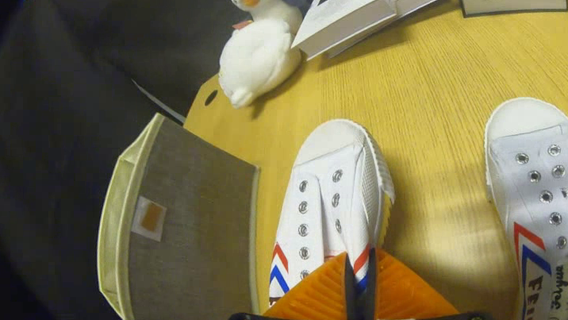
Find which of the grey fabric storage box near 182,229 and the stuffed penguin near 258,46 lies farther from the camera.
That's the stuffed penguin.

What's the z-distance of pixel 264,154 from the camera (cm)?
I'd estimate 40.6 cm.

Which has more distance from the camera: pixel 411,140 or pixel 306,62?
Pixel 306,62 sits farther back.

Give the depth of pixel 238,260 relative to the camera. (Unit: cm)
Somewhere near 29.8 cm.

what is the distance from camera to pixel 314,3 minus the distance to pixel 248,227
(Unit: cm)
Around 9.9 cm deeper.

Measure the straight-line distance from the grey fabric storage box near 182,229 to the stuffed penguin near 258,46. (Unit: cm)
It comes to 33.8 cm.

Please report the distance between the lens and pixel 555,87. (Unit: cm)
13.7 cm, roughly.

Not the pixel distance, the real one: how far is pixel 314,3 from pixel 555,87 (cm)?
That's roughly 45.8 cm.

